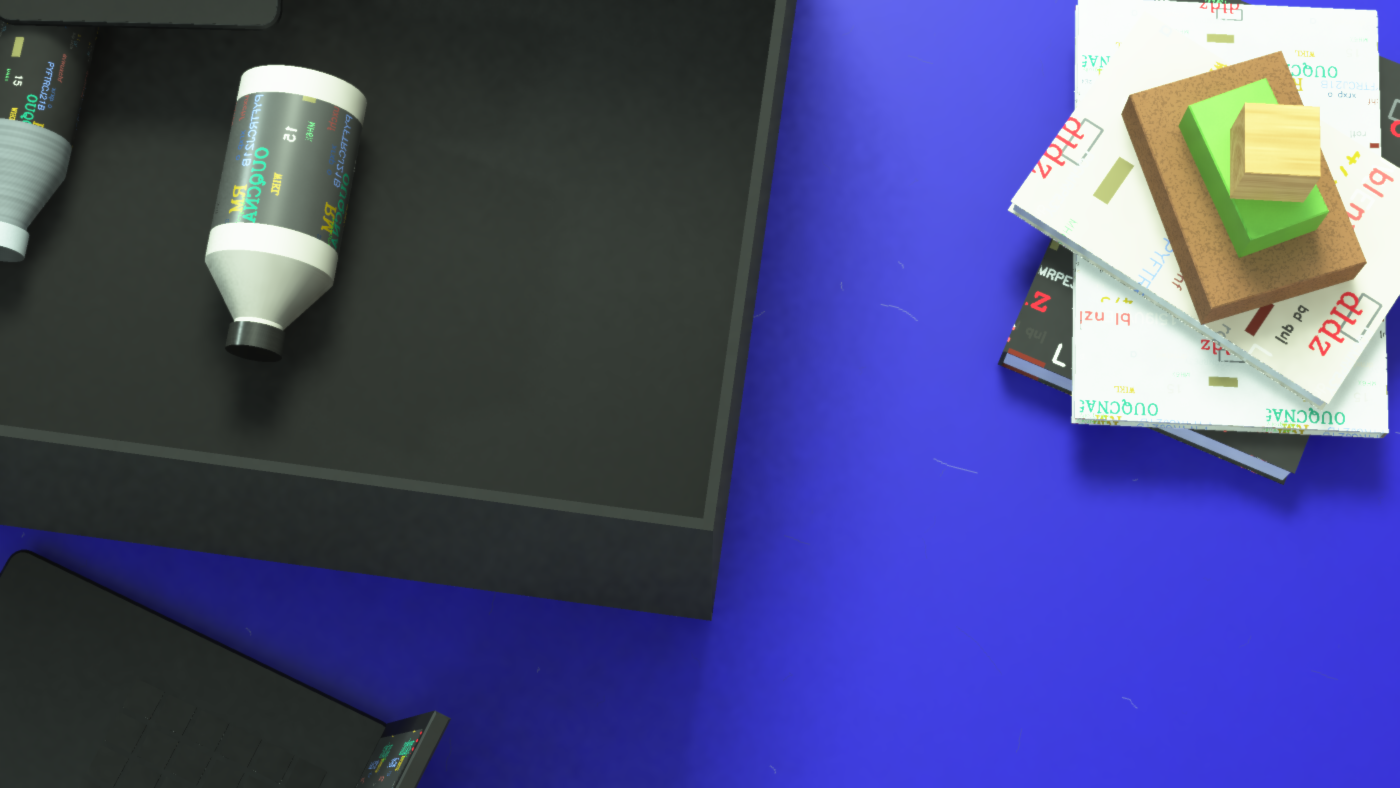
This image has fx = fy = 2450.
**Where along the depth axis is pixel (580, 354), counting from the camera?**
1.33 metres.

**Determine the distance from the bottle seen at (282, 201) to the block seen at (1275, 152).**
0.51 metres.

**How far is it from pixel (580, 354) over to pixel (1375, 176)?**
0.43 metres.

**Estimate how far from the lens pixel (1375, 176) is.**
1.30 metres.

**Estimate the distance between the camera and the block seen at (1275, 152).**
1.20 metres.

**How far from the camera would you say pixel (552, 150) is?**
1.36 metres.

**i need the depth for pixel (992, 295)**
1.34 metres.

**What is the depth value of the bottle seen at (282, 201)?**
1.28 metres.

